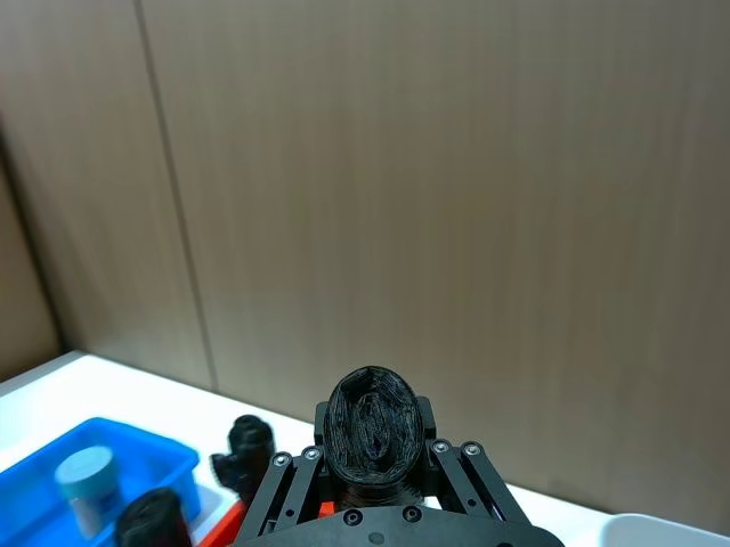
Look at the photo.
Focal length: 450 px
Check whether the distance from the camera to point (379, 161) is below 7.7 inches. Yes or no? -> No
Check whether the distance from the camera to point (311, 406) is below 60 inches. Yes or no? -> Yes
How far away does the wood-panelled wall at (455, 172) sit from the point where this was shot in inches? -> Approximately 16.3 inches
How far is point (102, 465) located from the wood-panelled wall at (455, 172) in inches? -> Approximately 17.5 inches
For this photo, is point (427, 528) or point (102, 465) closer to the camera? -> Point (427, 528)
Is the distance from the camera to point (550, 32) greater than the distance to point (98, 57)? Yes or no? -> No
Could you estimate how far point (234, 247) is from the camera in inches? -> Approximately 22.9 inches
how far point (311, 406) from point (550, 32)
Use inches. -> Approximately 19.7 inches
